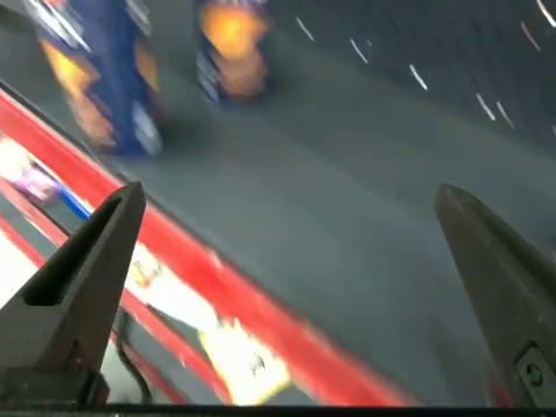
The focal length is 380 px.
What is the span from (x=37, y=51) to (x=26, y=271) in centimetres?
103.6

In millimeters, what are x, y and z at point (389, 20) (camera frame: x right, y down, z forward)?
(117, -198, 406)

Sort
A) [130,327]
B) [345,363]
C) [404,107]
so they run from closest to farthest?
[345,363]
[404,107]
[130,327]

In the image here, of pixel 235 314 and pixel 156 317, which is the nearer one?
pixel 235 314

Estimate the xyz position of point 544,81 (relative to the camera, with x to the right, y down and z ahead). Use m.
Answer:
(0.245, -0.117, 0.362)

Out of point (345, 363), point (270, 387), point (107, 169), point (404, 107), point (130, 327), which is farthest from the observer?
point (130, 327)

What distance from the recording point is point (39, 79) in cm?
36.7

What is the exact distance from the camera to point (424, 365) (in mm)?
233

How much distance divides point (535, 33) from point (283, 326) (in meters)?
0.33

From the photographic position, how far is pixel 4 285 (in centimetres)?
116.0

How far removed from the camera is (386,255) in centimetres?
28.0

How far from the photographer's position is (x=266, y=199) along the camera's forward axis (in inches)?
11.72

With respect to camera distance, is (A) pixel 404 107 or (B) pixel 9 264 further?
(B) pixel 9 264

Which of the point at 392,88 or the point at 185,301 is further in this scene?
the point at 185,301

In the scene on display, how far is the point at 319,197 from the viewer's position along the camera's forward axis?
306 millimetres

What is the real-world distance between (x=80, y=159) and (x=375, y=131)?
26.7 cm

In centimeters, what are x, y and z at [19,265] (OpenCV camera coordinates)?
(-84.3, 18.7, 119.3)

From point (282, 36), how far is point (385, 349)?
36.9 centimetres

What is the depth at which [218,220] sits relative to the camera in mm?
280

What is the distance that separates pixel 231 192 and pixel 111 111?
0.349ft

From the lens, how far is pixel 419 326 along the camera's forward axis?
0.816 feet

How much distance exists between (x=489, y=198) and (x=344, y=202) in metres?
0.13

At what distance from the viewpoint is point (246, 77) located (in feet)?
1.16
